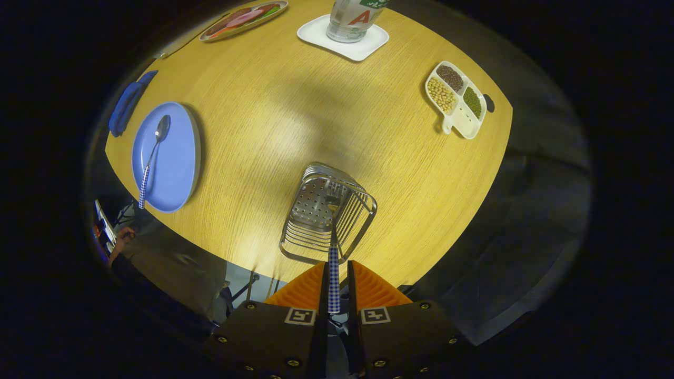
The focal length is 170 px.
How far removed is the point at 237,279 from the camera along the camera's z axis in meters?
1.05

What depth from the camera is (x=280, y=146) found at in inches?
8.68

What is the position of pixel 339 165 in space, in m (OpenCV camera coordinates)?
(-0.002, -0.052, 0.246)

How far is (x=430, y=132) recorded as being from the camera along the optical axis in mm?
250

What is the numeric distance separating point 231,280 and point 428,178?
154.0cm

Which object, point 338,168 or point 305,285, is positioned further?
point 338,168

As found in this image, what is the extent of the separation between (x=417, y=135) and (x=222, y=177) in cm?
31.9

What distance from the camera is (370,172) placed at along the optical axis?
25.8 cm

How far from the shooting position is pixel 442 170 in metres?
0.28

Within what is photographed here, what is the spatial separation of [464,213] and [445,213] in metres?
0.07

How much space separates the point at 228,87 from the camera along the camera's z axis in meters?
0.17

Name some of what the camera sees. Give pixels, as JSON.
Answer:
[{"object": "patterned plate", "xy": [243, 19]}, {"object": "wire cutlery holder", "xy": [316, 231]}, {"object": "spoon", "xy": [151, 158]}, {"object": "blue plate", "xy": [176, 168]}, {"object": "white coaster", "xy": [358, 51]}, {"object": "fork", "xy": [334, 247]}]

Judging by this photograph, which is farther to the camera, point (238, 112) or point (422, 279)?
point (422, 279)

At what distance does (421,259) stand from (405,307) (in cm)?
35.7

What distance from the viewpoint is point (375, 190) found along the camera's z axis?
270mm

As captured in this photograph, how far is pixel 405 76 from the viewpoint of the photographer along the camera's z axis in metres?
0.21

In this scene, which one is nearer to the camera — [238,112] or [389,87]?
[238,112]

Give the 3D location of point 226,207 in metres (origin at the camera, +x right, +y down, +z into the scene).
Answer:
(-0.185, 0.020, 0.234)
